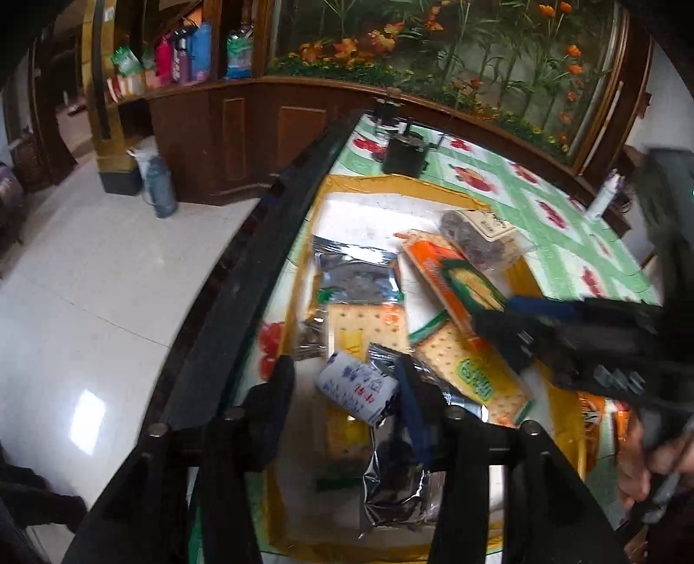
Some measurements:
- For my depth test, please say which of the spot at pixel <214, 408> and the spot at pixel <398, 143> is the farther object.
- the spot at pixel <398, 143>
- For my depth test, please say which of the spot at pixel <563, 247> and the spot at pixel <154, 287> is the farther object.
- the spot at pixel <154, 287>
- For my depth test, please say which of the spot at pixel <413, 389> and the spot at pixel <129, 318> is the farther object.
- the spot at pixel <129, 318>
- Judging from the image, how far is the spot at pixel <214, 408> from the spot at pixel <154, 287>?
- ~47 inches
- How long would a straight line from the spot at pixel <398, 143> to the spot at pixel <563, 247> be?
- ~13 inches
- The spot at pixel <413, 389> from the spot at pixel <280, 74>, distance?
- ~57 inches
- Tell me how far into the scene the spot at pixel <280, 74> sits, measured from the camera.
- ~38 inches
